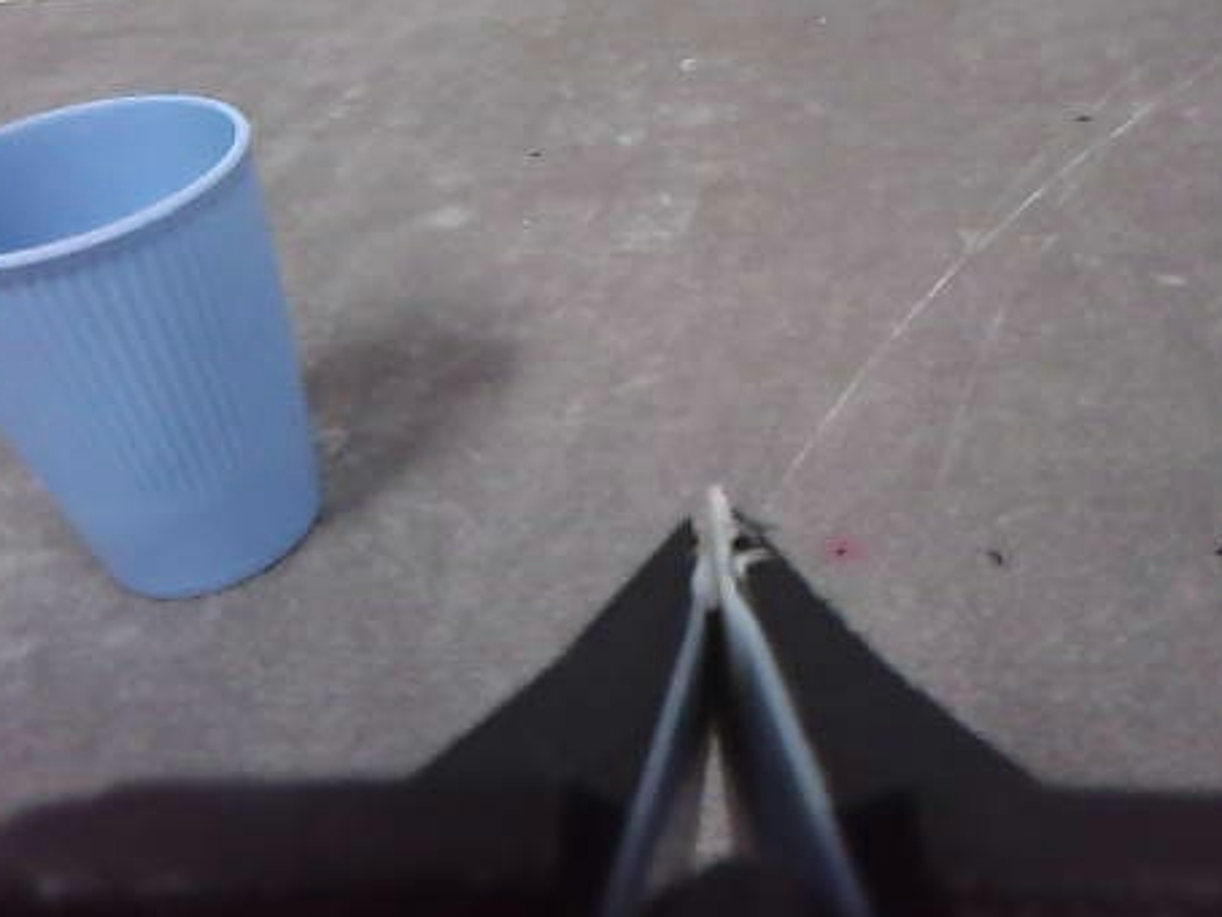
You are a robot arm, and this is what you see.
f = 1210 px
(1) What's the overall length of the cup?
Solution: 0.124 metres
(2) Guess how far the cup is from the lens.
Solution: 0.245 metres
